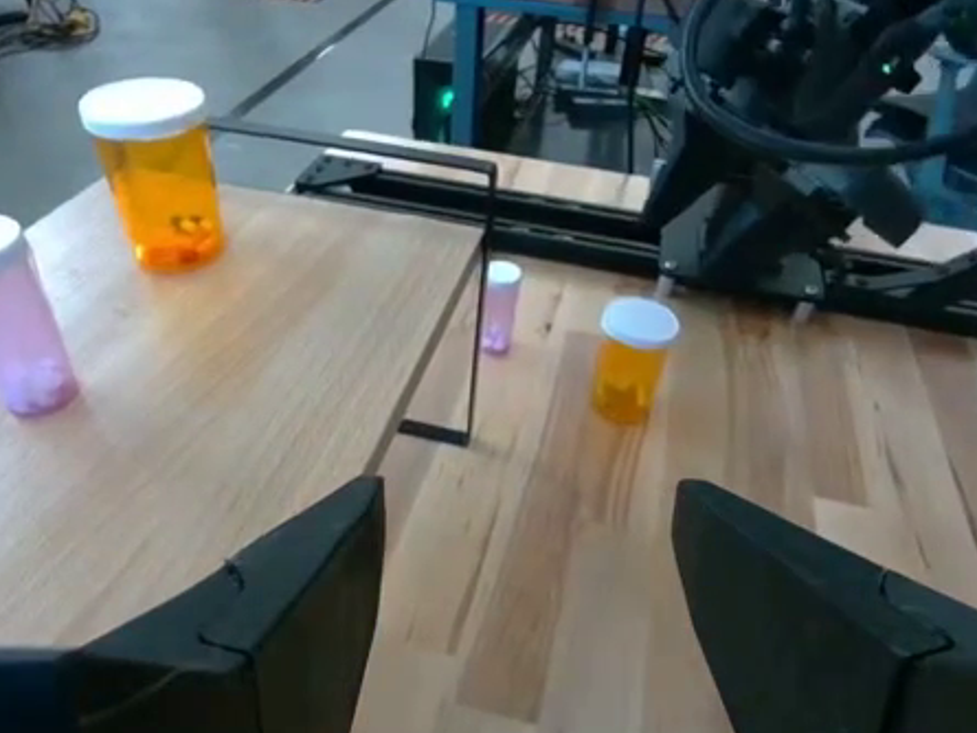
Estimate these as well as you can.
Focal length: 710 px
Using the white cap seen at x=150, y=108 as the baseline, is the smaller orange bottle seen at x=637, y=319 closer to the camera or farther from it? farther
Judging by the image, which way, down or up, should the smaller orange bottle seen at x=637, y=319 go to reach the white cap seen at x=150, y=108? up
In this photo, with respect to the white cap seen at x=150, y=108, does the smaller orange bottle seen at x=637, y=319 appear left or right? right
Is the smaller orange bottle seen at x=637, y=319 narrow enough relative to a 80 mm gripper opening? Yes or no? Yes.
